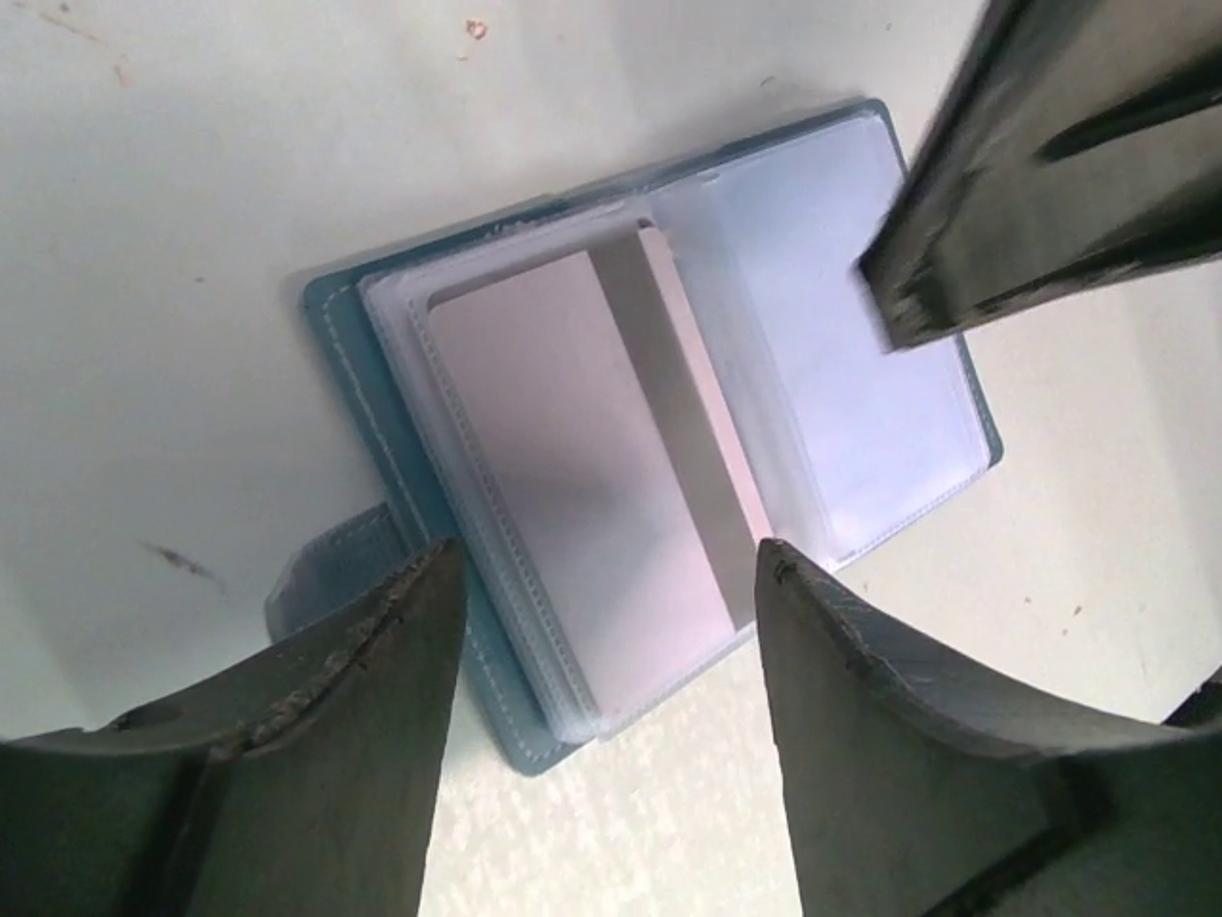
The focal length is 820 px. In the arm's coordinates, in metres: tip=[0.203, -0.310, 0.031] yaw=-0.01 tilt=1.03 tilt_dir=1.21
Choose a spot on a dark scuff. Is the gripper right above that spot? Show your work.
Dark scuff: at (176, 560)
Spot straight below the gripper: (579, 556)
Offset right in the image ≈ -0.069 m
Offset up in the image ≈ 0.000 m
Image right, in the arm's axes = (cos(yaw), sin(yaw)) = (cos(-0.01), sin(-0.01)) = (1.000, -0.010)
Image up, in the arm's axes = (-sin(yaw), cos(yaw)) = (0.010, 1.000)
Move = offset right · image right + offset up · image up = -0.069 · (1.000, -0.010) + 0.000 · (0.010, 1.000) = (-0.069, 0.001) m
Goal = tip + move = (0.203, -0.310) + (-0.069, 0.001) = (0.134, -0.309) m
Length of the move = √((-0.069)² + 0.001²) = 0.069 m
Lined up (within 0.02 m)? 0.069 ≥ 0.02, so no
